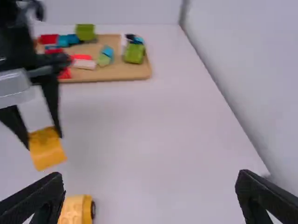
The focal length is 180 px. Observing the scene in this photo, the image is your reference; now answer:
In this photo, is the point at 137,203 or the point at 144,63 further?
the point at 144,63

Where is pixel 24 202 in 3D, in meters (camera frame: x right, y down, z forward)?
(-0.046, 0.032, 0.066)

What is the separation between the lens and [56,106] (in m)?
0.22

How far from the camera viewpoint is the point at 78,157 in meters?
0.37

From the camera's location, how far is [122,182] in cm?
34.4

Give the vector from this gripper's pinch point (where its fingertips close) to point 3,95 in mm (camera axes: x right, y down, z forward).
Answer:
(-113, -49, 45)

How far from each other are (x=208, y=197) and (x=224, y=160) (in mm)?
94

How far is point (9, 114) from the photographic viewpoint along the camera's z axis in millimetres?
191

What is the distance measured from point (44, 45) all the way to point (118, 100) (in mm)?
375

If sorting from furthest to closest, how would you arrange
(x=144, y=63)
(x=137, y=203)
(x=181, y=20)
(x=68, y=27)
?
(x=181, y=20) → (x=68, y=27) → (x=144, y=63) → (x=137, y=203)

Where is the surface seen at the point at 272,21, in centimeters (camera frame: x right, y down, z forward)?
(25.5, -19.2, 37.5)

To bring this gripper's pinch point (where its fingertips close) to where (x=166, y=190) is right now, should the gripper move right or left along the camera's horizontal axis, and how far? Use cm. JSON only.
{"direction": "right", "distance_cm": 3.1}

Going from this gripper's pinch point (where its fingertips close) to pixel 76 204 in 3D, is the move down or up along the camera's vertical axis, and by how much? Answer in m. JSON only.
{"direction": "down", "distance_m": 0.104}

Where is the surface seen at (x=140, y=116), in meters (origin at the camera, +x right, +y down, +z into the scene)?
(-0.023, 0.007, 0.453)

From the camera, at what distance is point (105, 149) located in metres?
0.39

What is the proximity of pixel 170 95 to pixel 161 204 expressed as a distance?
287 mm

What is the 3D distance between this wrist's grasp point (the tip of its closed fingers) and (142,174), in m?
0.28

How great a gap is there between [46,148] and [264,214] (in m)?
0.21

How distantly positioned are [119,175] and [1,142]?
260mm

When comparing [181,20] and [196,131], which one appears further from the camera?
[181,20]

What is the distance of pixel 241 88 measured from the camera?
48.1 centimetres

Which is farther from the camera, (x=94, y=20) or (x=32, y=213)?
(x=94, y=20)

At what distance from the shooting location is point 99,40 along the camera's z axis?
675mm

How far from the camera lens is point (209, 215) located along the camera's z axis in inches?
12.55

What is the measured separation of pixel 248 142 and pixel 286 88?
0.14 meters

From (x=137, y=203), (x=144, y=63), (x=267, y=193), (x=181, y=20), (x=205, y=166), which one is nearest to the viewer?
(x=267, y=193)

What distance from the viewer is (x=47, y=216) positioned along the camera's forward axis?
81 millimetres
